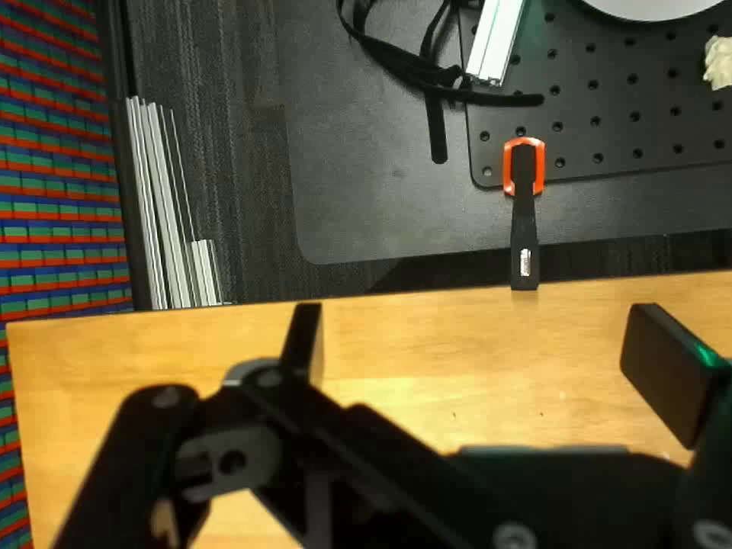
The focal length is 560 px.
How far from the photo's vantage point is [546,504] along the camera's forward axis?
8.1cm

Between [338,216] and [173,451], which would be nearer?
[173,451]

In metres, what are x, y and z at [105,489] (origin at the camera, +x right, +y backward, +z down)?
(-0.039, -0.084, 0.032)

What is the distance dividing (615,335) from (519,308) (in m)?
0.070

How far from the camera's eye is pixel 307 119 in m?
0.455

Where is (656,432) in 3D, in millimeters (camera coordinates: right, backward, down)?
(210, -398, 114)

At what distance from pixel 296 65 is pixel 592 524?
43.7 centimetres

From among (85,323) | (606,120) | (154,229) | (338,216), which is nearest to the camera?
(606,120)

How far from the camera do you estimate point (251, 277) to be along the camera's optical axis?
1.215 metres

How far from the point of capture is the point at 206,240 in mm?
1230

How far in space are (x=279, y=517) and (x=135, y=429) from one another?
3.3 centimetres

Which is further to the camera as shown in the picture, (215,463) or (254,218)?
(254,218)

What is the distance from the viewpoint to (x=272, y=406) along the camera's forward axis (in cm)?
10.5

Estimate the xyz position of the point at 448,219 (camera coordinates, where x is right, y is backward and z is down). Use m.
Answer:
(0.064, -0.429, -0.042)

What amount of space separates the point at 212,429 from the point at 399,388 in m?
0.350

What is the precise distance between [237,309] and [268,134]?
0.791 metres

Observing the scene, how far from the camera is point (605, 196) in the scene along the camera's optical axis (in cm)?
39.9

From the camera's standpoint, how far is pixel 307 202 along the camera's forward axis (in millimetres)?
459

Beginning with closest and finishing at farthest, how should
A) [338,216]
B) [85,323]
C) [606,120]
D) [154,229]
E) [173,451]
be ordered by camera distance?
[173,451] → [606,120] → [338,216] → [85,323] → [154,229]

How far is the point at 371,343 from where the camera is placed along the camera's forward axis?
0.453m

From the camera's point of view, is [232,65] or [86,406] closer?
[86,406]

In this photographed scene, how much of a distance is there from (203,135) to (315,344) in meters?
1.198

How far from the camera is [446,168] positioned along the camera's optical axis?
42.7 centimetres
